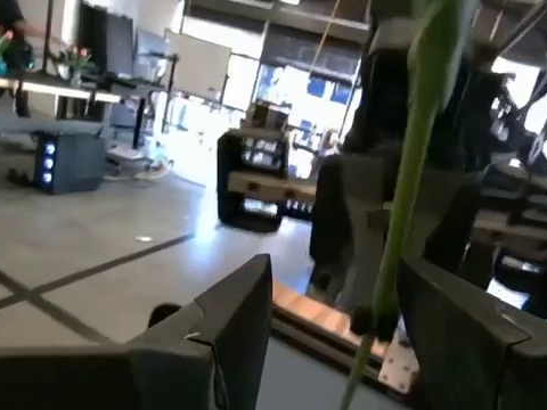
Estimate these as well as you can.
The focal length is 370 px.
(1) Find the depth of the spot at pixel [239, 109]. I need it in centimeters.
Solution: About 501.5 cm from the camera.
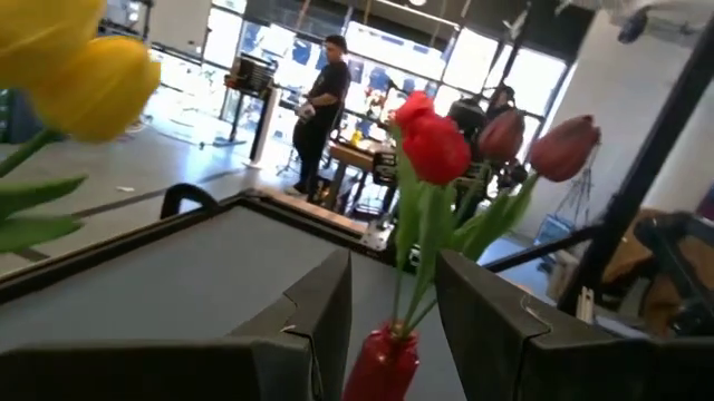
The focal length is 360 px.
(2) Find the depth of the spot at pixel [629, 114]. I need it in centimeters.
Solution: About 421.0 cm from the camera.
